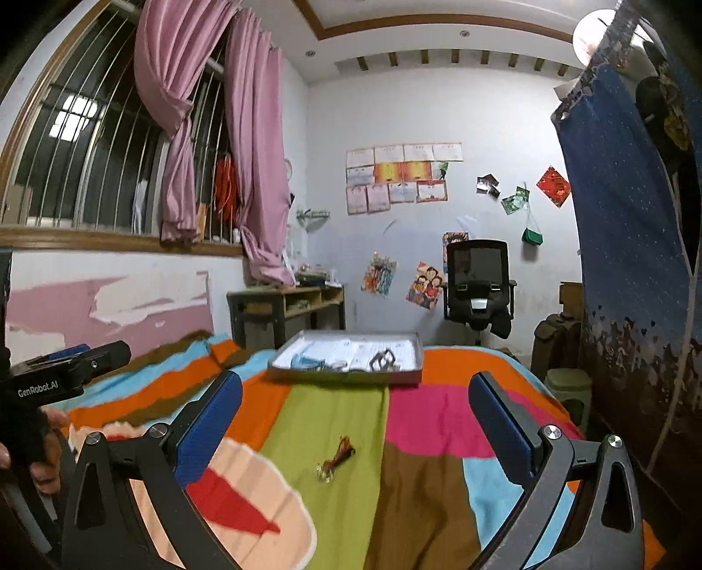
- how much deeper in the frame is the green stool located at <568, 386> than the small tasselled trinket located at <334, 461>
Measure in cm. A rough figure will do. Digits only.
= 45
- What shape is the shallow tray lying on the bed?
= Rectangular
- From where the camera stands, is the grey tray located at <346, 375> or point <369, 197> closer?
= grey tray located at <346, 375>
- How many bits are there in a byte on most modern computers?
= Eight bits
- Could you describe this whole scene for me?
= This is a bedroom seen over a bed with a boldly coloured cover, with an open tray of items and a small bundle lying on it. Behind the bed are a desk, a black office chair and a white wall decorated with papers and pictures, with pink curtains at a barred window on the left and a dark blue curtain on the right. Black gripper jaws with blue pads reach in from the bottom of the view.
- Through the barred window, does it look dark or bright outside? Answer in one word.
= Dark
